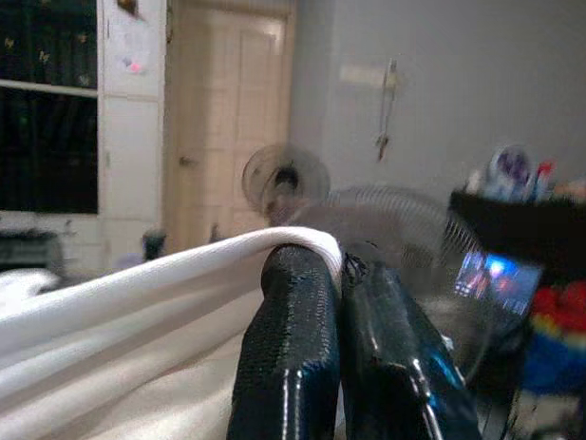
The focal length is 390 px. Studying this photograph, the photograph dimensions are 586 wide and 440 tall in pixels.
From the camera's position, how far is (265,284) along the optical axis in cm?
7.9

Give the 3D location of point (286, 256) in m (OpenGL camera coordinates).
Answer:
(-0.001, -0.008, -0.083)

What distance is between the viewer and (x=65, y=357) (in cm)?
10.0

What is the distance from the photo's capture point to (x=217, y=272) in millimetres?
99

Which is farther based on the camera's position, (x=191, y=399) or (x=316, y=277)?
(x=191, y=399)

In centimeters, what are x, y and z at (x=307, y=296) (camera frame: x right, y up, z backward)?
(0.3, -1.4, -6.8)

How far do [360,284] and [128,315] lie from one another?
6.1cm

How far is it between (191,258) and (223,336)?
0.031m

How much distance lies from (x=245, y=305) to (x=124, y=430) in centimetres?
4.4

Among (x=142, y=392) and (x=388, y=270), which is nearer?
(x=388, y=270)

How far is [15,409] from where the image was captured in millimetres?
98

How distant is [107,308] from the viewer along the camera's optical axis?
0.098m

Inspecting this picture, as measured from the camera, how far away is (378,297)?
7.0cm

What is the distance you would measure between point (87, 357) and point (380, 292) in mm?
79

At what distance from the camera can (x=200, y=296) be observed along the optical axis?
4.05 inches

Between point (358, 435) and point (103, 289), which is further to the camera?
point (103, 289)

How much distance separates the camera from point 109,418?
4.02 inches

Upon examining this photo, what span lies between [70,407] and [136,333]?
0.025 metres

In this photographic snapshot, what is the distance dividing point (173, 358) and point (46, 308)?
3.4 cm

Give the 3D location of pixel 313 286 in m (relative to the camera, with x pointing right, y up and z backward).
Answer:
(0.004, -0.012, -0.072)

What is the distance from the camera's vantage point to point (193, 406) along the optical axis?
10.2 cm
